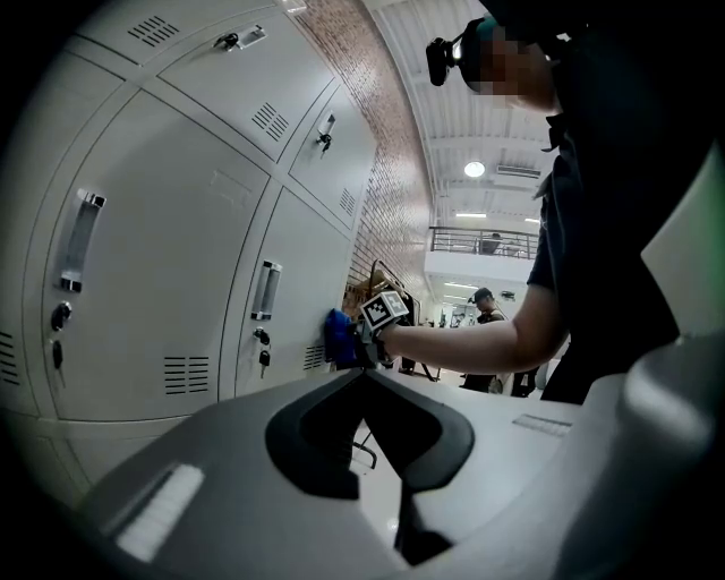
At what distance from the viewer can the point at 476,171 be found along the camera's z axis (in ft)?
11.218

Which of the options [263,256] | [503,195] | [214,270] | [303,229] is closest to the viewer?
[214,270]

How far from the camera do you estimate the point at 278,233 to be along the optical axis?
0.943 ft

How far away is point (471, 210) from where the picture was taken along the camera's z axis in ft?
14.646

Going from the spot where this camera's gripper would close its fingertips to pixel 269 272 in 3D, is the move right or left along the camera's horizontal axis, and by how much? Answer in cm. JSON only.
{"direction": "left", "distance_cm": 17.5}

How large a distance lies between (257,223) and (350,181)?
34.5 cm

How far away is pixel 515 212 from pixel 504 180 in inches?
44.94

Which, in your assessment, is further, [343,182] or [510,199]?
[510,199]

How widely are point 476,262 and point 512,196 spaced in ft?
7.285

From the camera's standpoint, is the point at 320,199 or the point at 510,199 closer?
the point at 320,199

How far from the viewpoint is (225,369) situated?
218 mm

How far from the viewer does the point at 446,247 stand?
467.5 centimetres

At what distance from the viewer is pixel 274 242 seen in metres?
0.285

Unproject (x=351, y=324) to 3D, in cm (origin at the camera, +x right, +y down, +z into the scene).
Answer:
(-2.9, 9.3, 43.2)

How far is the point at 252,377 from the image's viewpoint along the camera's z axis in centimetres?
26.2

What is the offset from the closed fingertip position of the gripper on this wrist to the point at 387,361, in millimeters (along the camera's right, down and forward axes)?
(52, 123, 279)

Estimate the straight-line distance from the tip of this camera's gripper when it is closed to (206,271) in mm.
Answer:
249

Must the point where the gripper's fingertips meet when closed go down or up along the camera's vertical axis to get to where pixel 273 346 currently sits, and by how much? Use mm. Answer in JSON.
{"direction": "down", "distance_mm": 60}

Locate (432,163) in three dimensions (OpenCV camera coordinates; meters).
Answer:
(1.767, -3.192, 3.628)

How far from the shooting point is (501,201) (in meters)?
3.763

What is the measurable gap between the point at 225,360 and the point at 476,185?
565.9 centimetres

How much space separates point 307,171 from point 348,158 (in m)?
0.201

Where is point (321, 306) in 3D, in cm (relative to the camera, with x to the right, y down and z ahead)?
(-10.6, 4.6, 42.4)

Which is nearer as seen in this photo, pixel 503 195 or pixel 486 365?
pixel 486 365

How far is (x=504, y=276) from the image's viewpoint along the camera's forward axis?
3749 mm

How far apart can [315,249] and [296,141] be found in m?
0.243

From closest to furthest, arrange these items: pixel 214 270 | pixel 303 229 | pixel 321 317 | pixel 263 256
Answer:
pixel 214 270, pixel 263 256, pixel 303 229, pixel 321 317
